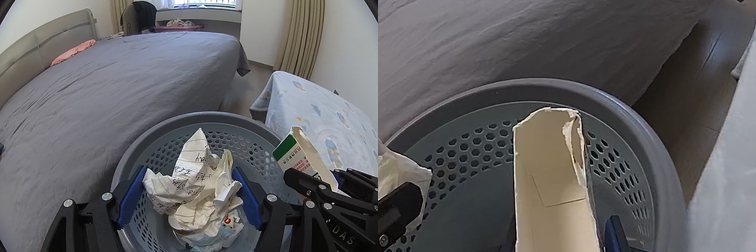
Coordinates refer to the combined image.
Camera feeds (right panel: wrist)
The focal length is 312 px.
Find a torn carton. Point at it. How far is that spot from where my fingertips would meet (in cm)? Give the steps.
Where the fingertips would meet: pixel (568, 241), depth: about 12.9 cm
Torn carton: pixel (556, 230), depth: about 9.4 cm
Forward = object depth - fingertip depth = 9.4 - 12.9 = -3.5 cm
Right of the fingertips: about -0.4 cm
Down from the fingertips: about -1.3 cm
Straight-line distance = sqrt(forward^2 + right^2 + down^2) = sqrt((-3.5)^2 + (-0.4)^2 + (-1.3)^2) = 3.8 cm
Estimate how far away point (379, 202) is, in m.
0.118
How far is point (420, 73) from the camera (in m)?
0.319
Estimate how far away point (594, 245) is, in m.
0.091
